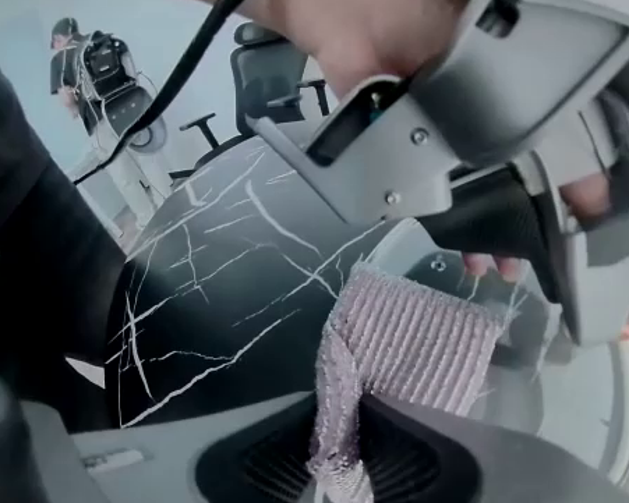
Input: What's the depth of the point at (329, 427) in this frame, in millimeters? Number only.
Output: 76
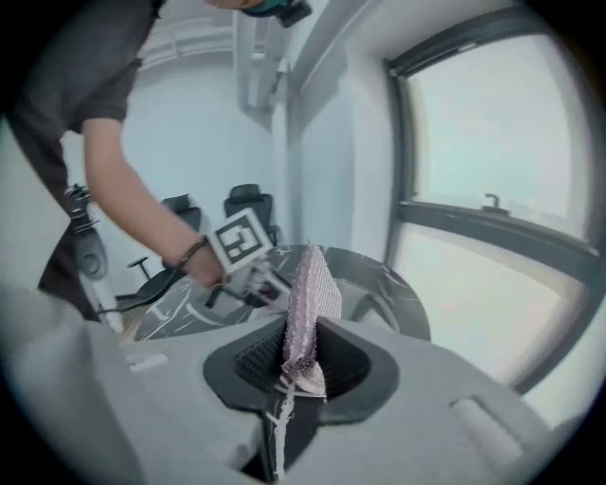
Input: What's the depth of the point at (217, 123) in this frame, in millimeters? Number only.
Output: 1102
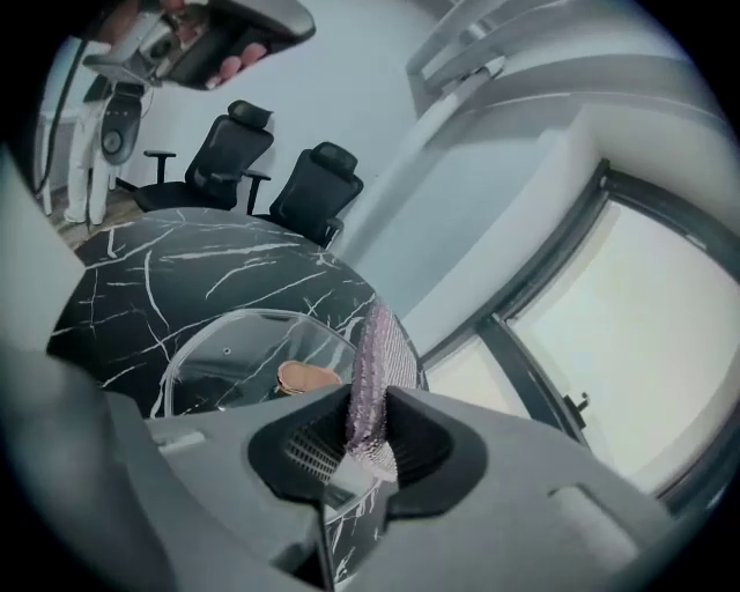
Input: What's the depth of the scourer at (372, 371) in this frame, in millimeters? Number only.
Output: 101
